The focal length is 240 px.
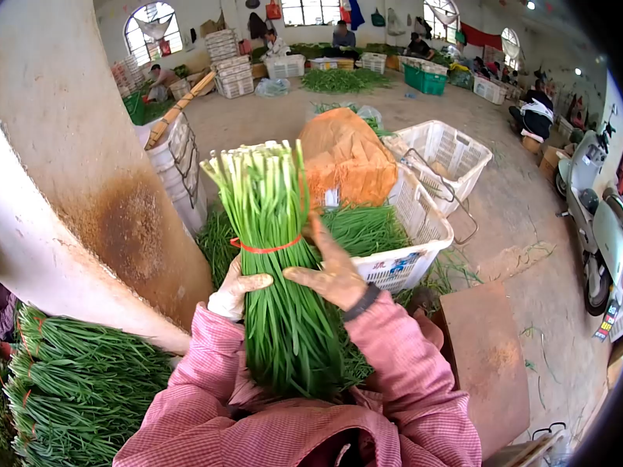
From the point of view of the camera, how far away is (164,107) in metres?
3.070

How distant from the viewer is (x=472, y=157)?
125.3 centimetres

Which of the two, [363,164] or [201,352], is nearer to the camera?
[201,352]

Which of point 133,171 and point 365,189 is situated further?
point 365,189

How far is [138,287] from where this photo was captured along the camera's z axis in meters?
0.401

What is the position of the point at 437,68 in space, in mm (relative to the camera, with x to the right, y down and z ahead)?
(1850, -2264, 2392)

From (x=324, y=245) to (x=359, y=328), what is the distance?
11.8cm

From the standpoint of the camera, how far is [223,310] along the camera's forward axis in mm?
319

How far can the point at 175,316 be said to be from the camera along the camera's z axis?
1.754ft

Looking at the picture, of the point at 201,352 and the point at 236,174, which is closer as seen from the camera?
the point at 236,174

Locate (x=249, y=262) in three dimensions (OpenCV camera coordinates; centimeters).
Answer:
(-8.3, 4.0, 31.2)

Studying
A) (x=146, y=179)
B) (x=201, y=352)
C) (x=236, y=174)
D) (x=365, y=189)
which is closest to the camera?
(x=236, y=174)

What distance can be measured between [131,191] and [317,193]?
72.4cm

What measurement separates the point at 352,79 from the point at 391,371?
3.299 metres

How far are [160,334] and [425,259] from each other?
0.875m

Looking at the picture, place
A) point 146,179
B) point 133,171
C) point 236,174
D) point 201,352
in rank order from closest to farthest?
1. point 236,174
2. point 201,352
3. point 133,171
4. point 146,179

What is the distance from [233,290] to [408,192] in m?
0.875

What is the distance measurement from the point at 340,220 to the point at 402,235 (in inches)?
11.22

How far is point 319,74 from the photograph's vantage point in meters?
2.735

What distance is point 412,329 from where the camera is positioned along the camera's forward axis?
285mm

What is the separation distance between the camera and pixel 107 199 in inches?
13.29

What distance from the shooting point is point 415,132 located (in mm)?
1269

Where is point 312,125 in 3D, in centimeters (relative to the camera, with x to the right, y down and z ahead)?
(1.4, -56.7, 117.2)
